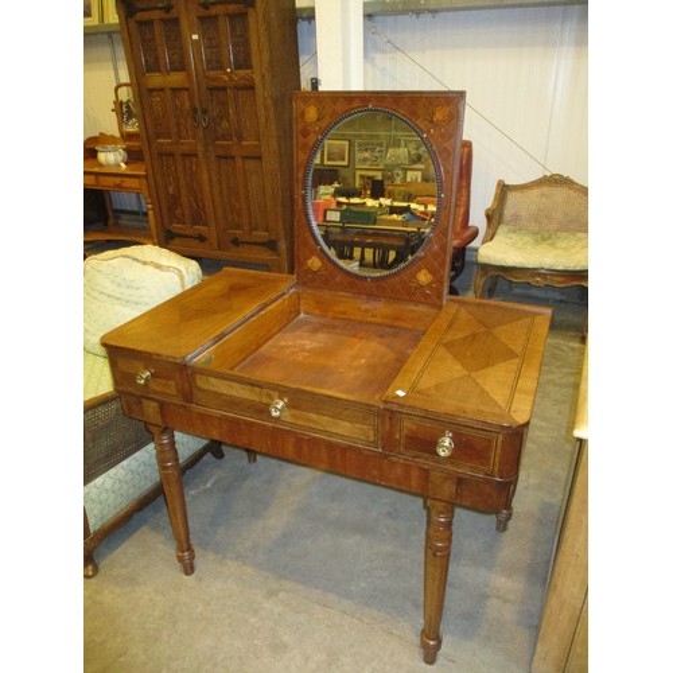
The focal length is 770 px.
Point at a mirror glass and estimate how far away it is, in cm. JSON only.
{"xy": [372, 193], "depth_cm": 196.7}
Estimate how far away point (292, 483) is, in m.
2.49
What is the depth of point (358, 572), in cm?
212.3
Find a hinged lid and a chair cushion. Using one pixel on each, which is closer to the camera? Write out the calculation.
Hinged lid: at (376, 191), depth ≈ 195.8 cm
Chair cushion: at (129, 287), depth ≈ 234.6 cm
Compare the depths: 195.8 < 234.6
Answer: hinged lid
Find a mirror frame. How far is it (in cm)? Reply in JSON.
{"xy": [444, 162], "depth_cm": 178.1}
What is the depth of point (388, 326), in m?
1.97
